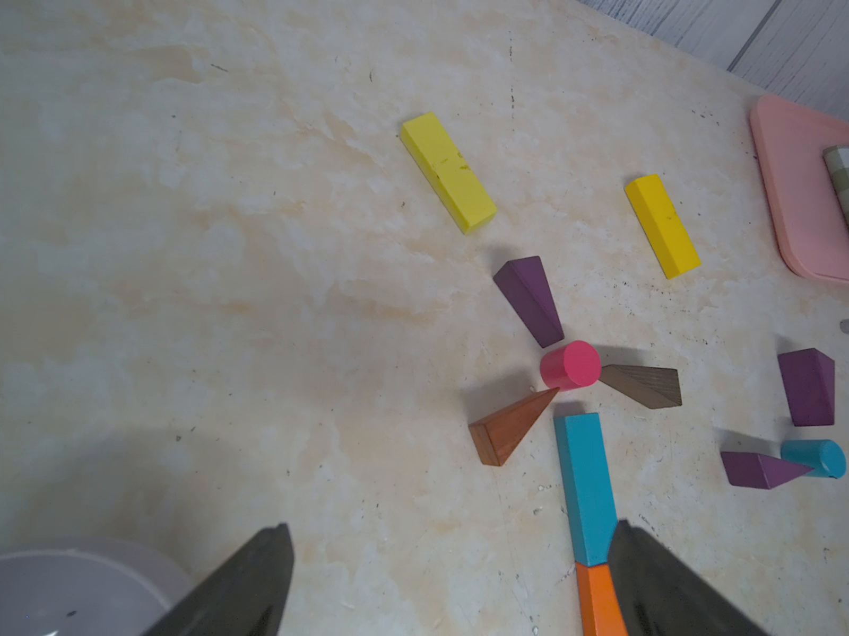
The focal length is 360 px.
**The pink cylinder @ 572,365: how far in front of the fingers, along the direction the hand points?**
approx. 14.3 cm

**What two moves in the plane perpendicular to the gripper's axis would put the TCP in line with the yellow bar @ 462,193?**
right by 1.6 cm and up by 5.8 cm

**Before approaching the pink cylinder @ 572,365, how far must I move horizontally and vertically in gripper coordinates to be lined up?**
right by 8.8 cm and down by 3.6 cm

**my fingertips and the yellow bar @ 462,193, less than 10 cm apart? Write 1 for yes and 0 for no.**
0

